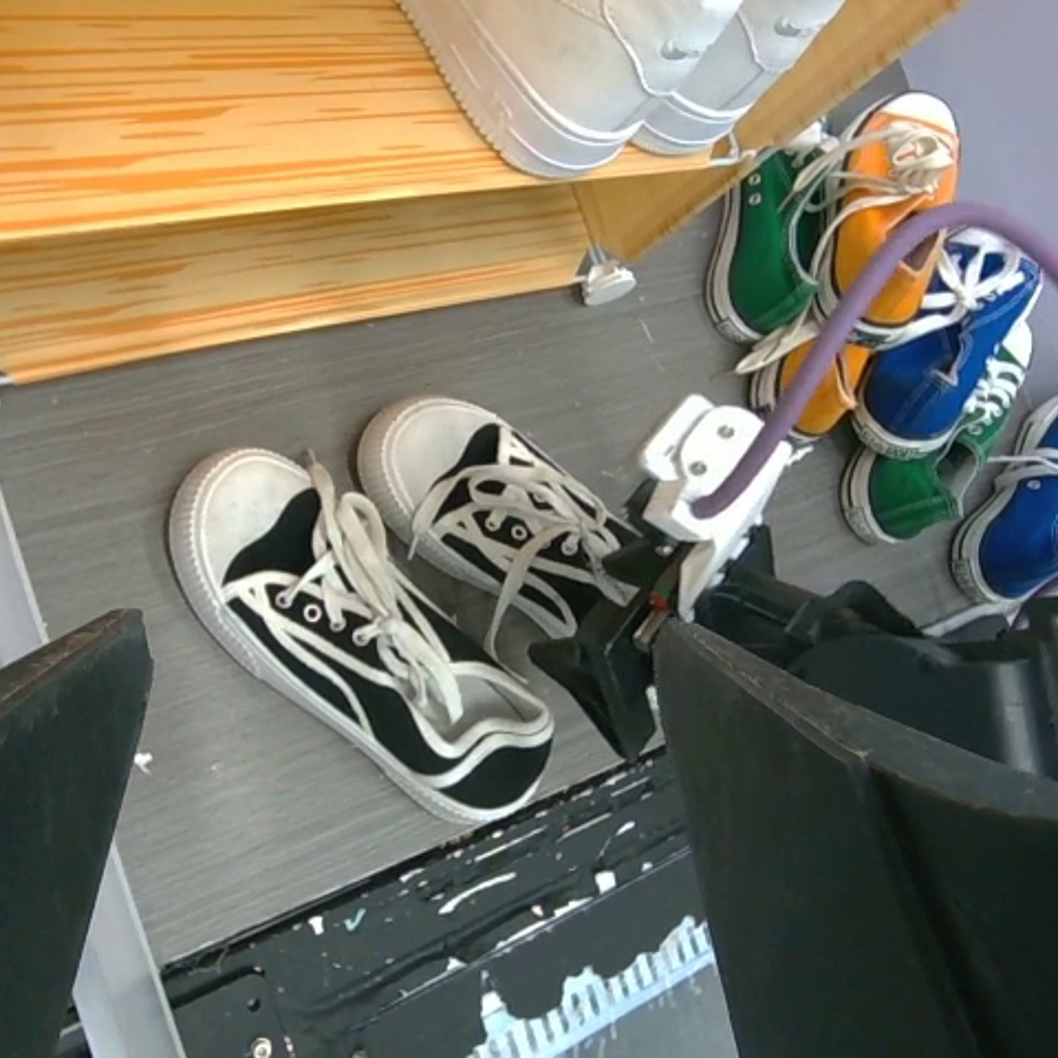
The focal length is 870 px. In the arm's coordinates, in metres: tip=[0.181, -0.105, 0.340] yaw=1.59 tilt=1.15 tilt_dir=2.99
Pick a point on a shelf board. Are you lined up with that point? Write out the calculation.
Shelf board: pixel (31, 120)
Spot straight below the gripper: (181, 700)
Error right in the image ≈ -0.088 m
Error up in the image ≈ 0.207 m
Image right, in the arm's axes = (cos(yaw), sin(yaw)) = (cos(1.59), sin(1.59)) = (-0.019, 1.000)
Image up, in the arm's axes = (-sin(yaw), cos(yaw)) = (-1.000, -0.019)
Move = error right × image right + error up × image up = -0.088 × (-0.019, 1.000) + 0.207 × (-1.000, -0.019) = (-0.205, -0.092) m
Goal = tip + move = (0.181, -0.105) + (-0.205, -0.092) = (-0.024, -0.197) m
Distance to move = √((-0.205)² + (-0.092)²) = 0.225 m
Lined up (within 0.02 m)? 0.225 ≥ 0.02, so no
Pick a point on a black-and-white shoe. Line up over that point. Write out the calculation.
Black-and-white shoe: pixel (287, 574)
Spot straight below the gripper: (181, 700)
Error right in the image ≈ 0.043 m
Error up in the image ≈ 0.062 m
Image right, in the arm's axes = (cos(yaw), sin(yaw)) = (cos(1.59), sin(1.59)) = (-0.019, 1.000)
Image up, in the arm's axes = (-sin(yaw), cos(yaw)) = (-1.000, -0.019)
Move = error right × image right + error up × image up = 0.043 × (-0.019, 1.000) + 0.062 × (-1.000, -0.019) = (-0.063, 0.042) m
Goal = tip + move = (0.181, -0.105) + (-0.063, 0.042) = (0.118, -0.063) m
Distance to move = √((-0.063)² + 0.042²) = 0.076 m
Already lined up (within 0.02 m)? 0.076 ≥ 0.02, so no
